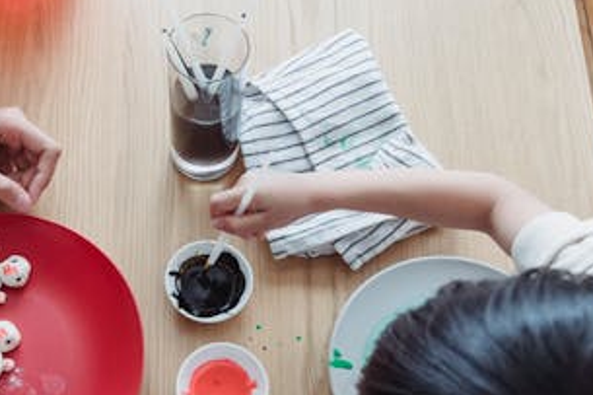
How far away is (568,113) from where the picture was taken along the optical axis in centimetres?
109

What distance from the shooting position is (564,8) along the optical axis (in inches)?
45.4

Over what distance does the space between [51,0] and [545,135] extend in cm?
57

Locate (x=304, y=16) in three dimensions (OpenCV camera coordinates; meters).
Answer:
(0.01, -0.21, 1.11)

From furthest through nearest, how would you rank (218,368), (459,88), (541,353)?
1. (459,88)
2. (218,368)
3. (541,353)

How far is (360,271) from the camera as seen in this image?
0.99 m

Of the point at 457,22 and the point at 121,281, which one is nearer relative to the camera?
the point at 121,281

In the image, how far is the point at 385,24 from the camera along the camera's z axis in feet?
3.67

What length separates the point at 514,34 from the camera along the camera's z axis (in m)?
1.13

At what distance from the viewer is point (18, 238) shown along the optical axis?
0.95 m

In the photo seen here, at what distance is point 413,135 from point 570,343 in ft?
1.30

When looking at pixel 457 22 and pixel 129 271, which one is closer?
pixel 129 271

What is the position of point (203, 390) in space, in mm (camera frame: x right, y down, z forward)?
(-88, 182, 899)

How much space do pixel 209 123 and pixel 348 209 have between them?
0.54 feet

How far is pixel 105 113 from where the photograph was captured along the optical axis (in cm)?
103

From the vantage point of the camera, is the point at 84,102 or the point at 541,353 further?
the point at 84,102

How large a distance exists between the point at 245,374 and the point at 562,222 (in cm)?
32

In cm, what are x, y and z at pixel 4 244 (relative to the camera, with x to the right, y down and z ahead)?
(-30, 5, 95)

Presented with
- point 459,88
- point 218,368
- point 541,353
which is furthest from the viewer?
point 459,88

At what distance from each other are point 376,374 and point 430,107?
423mm

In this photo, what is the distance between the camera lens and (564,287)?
2.47 ft

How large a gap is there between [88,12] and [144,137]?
0.18m

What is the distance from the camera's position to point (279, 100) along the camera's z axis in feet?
3.41
